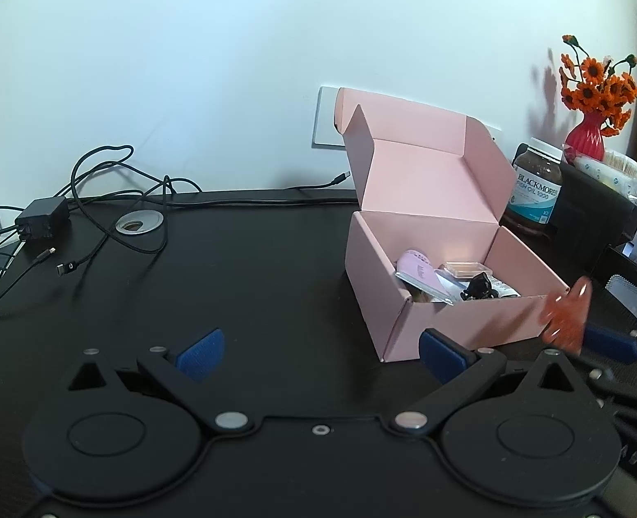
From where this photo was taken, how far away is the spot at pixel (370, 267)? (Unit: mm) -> 220
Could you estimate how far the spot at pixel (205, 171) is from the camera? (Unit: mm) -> 407
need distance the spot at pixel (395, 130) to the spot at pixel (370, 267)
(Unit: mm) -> 197
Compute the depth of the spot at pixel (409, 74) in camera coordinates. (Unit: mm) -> 424
